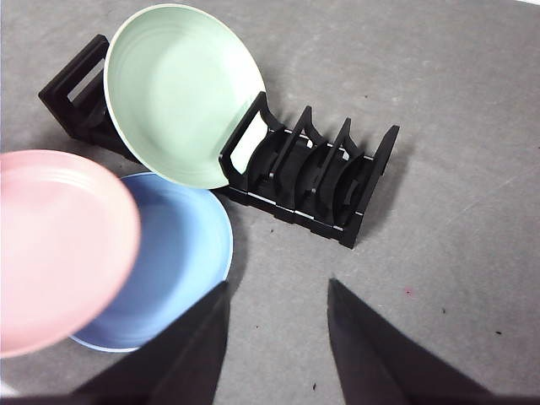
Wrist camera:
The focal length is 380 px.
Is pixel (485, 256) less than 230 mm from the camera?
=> No.
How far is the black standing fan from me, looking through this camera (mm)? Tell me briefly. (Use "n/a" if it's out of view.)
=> n/a
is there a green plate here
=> Yes.
